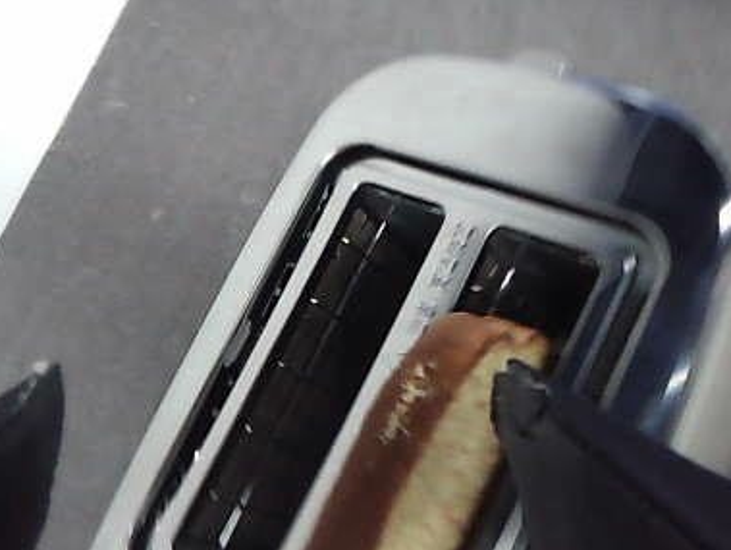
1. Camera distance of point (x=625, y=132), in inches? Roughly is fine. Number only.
11
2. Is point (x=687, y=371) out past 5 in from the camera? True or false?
True.
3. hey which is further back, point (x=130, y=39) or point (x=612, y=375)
point (x=130, y=39)
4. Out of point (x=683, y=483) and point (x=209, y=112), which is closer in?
point (x=683, y=483)
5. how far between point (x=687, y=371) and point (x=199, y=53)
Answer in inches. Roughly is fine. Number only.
18
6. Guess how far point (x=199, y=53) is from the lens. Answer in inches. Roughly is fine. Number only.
24
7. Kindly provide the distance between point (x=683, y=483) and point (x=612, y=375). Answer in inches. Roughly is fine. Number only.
6
